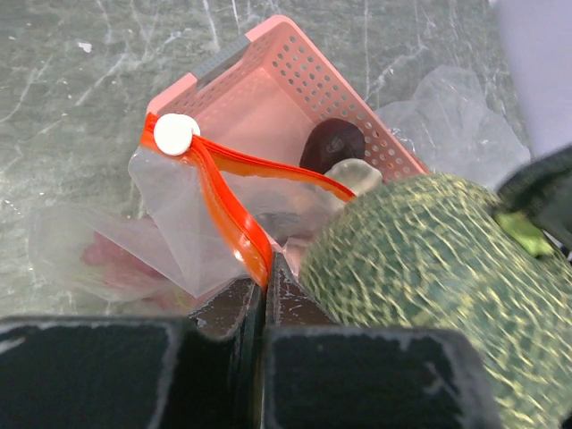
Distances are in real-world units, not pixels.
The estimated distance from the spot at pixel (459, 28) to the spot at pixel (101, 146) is 0.693 meters.
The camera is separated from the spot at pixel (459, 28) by 0.683 meters.
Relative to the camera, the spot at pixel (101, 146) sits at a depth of 0.356 meters.
